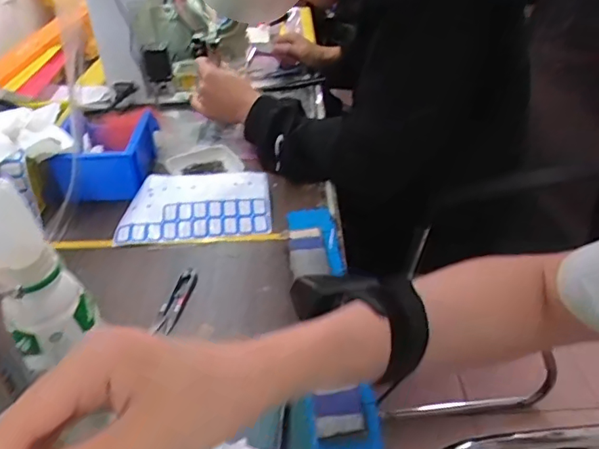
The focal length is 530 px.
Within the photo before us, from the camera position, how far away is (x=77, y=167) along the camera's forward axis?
684 mm

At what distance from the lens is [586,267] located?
1.158 ft

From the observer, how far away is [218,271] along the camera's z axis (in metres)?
0.61

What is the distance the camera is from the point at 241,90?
0.78m

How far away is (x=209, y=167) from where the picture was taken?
2.620 ft

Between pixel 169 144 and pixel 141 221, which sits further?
pixel 169 144

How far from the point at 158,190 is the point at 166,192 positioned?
1.3 cm

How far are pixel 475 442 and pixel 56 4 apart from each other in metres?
1.06

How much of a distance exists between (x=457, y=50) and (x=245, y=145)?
0.35 metres

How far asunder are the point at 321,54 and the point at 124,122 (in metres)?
0.41

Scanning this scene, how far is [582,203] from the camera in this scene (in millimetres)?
840

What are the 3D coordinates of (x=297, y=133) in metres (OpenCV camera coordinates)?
(-0.003, -0.127, 0.734)

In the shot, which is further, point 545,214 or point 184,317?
point 545,214

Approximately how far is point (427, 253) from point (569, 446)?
436 mm

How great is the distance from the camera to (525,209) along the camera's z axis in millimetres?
826

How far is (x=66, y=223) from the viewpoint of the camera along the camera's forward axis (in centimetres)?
67.7

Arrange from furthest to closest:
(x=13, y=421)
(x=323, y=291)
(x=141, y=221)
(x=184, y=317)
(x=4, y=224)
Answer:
(x=141, y=221) > (x=184, y=317) > (x=323, y=291) > (x=4, y=224) > (x=13, y=421)

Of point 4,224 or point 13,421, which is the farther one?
point 4,224

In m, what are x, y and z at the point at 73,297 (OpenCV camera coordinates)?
(-0.159, 0.052, 0.371)

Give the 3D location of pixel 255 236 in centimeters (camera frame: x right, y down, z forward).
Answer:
(-5.5, 1.5, 66.3)

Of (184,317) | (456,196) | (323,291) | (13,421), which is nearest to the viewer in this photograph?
(13,421)

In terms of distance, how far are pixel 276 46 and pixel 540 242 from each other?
60.7 centimetres

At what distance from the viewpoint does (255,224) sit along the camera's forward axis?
2.219 ft
